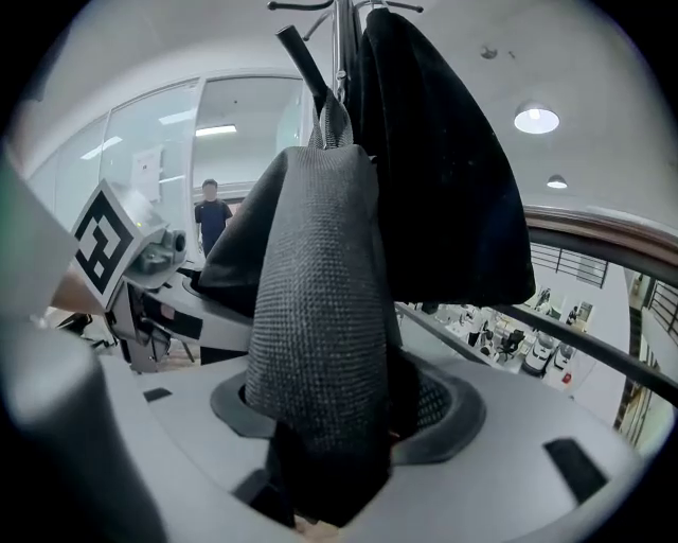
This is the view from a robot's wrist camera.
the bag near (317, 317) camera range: 6 cm
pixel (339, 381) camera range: 5 cm
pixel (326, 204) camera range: 7 cm
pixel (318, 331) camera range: 6 cm
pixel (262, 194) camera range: 9 cm
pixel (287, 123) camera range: 109 cm
